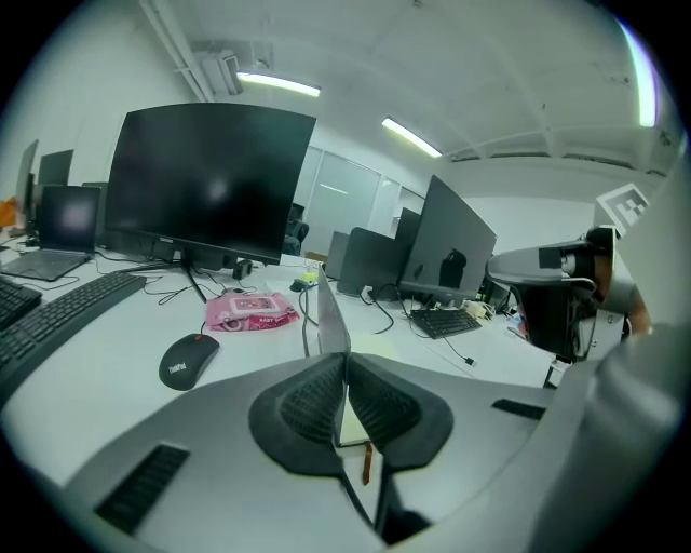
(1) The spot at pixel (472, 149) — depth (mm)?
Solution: 2658 mm
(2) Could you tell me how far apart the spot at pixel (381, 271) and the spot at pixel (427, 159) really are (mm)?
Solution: 4387 mm
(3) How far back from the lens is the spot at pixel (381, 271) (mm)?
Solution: 634 mm
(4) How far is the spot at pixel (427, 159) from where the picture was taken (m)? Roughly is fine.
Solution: 3.38 m
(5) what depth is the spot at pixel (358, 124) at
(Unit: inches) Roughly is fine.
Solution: 105 in
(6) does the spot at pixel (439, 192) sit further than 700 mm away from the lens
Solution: no
